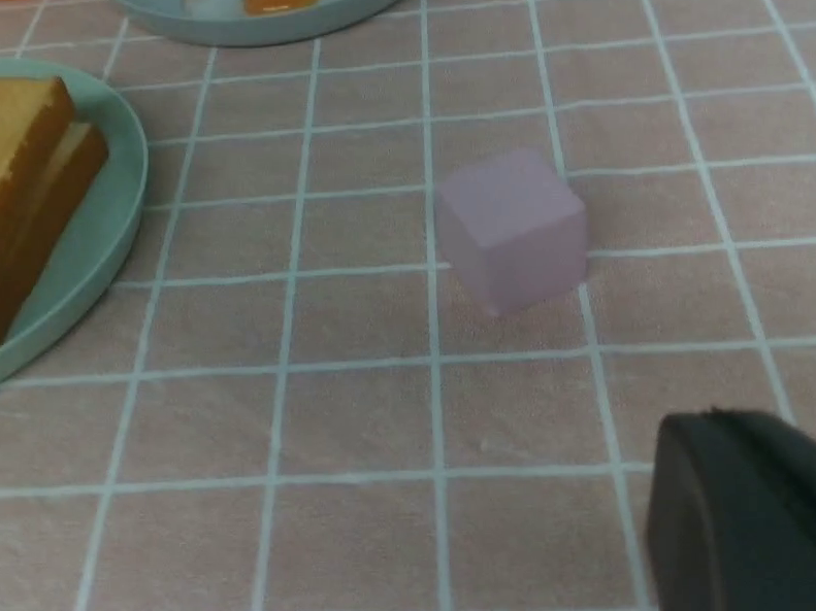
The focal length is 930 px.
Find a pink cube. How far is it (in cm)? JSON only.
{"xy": [509, 212], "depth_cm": 27.8}
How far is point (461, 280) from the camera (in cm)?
30.6
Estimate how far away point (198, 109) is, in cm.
39.5
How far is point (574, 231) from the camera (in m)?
0.278
